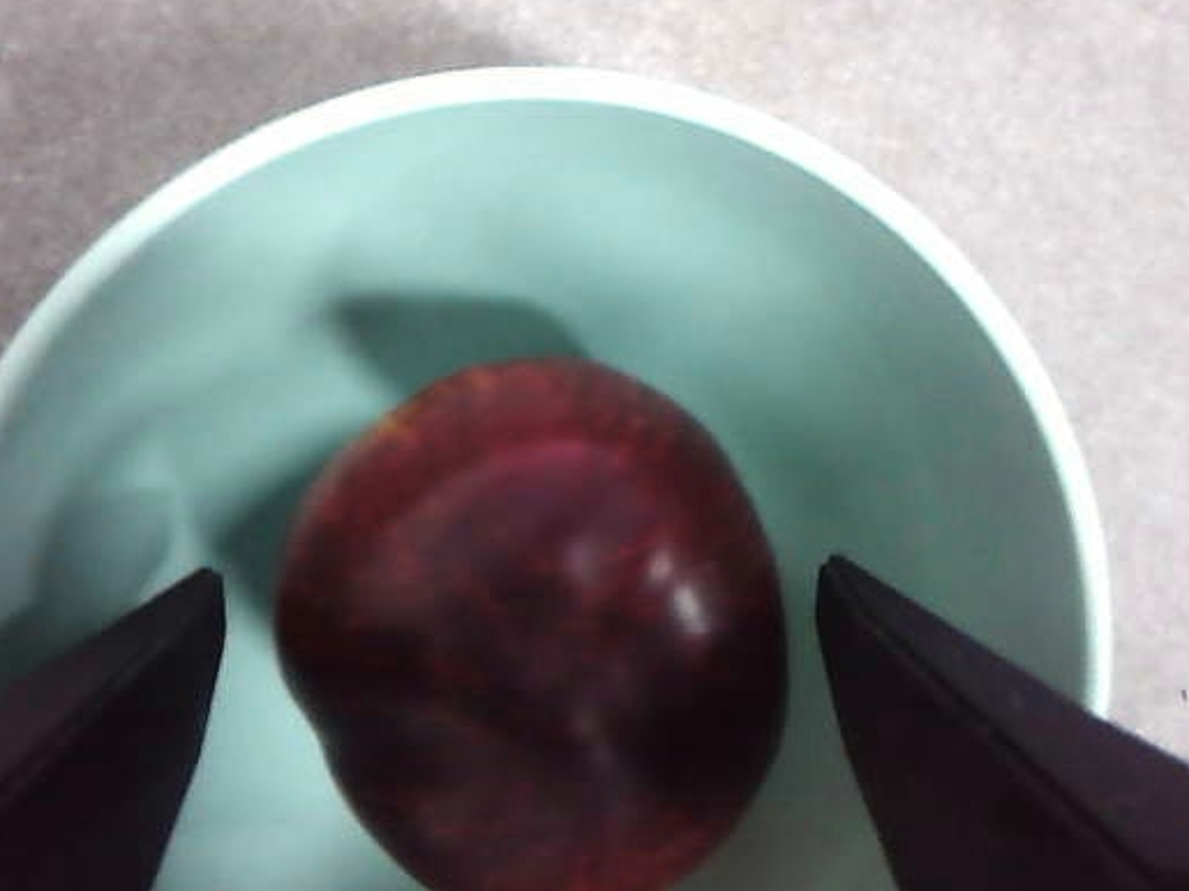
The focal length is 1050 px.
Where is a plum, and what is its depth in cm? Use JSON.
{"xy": [532, 631], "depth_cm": 10.5}
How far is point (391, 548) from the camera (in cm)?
10.9
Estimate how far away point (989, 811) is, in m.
0.085
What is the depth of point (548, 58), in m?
0.164
